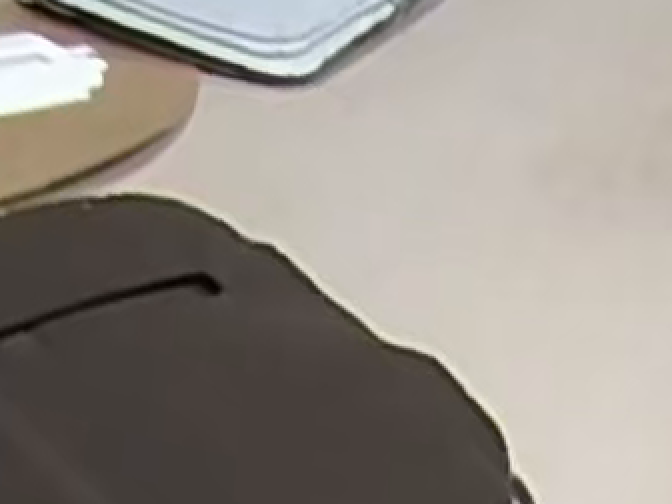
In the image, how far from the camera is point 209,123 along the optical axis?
608 mm

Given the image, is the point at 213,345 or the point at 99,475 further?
the point at 213,345

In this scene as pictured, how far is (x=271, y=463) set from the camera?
1.115 feet

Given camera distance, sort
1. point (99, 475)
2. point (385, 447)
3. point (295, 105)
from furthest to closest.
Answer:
point (295, 105) > point (385, 447) > point (99, 475)

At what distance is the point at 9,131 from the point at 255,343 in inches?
8.45

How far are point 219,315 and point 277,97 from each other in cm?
27.0

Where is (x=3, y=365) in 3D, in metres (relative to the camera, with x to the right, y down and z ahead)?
(-0.070, 0.024, 0.335)

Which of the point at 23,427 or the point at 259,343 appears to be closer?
the point at 23,427

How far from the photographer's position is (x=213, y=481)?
0.327 meters

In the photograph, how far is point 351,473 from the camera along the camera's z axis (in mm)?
346

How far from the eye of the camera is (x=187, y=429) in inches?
13.38

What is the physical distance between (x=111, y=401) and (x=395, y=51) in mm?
386

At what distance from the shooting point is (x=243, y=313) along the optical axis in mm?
393

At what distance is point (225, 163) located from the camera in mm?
586

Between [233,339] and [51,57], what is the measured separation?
0.290 metres

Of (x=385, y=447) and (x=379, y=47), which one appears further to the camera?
(x=379, y=47)

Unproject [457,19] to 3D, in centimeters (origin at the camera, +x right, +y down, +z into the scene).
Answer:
(5.7, -11.0, 76.0)

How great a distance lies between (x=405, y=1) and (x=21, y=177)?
0.266 meters

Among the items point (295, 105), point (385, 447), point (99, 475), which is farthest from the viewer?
point (295, 105)

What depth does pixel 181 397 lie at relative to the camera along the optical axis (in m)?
0.348

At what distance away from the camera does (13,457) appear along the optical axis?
0.313 m

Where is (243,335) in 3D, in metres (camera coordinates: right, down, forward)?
(-0.022, 0.020, 0.383)

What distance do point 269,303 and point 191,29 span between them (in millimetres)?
287
